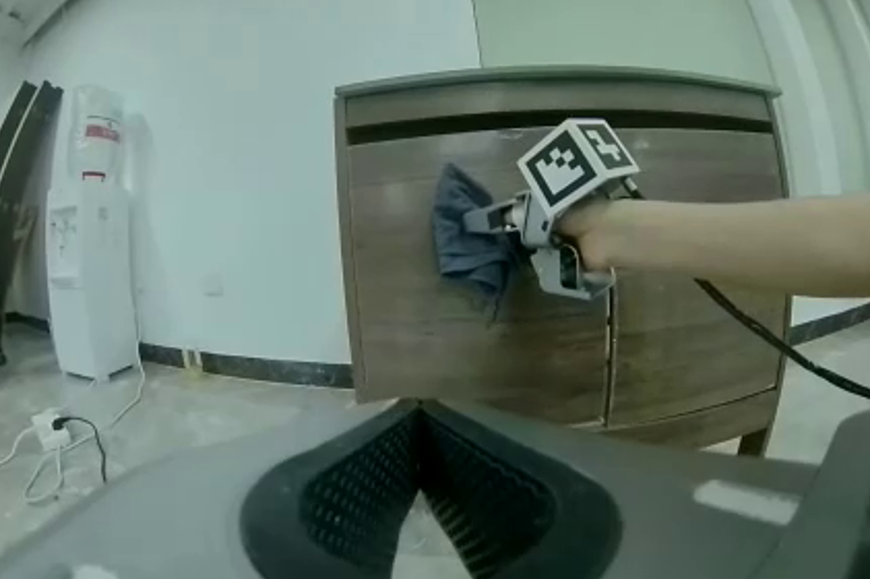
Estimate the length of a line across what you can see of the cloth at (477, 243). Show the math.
True size ≈ 13.2 cm
Opposite edges: (433, 207), (514, 274)
Size in the image = √((514 − 433)² + (274 − 207)²) = 105 px
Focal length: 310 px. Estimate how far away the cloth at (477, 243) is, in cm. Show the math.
Depth = focal length × true size ÷ size in the image = 310 × 13.2 ÷ 105 = 39.0 cm
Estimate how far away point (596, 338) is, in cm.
39.5
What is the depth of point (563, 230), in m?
0.28
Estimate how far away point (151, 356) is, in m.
1.15
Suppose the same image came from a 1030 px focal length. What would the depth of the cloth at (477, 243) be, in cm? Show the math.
Depth = focal length × true size ÷ size in the image = 1030 × 13.2 ÷ 105 = 129.5 cm
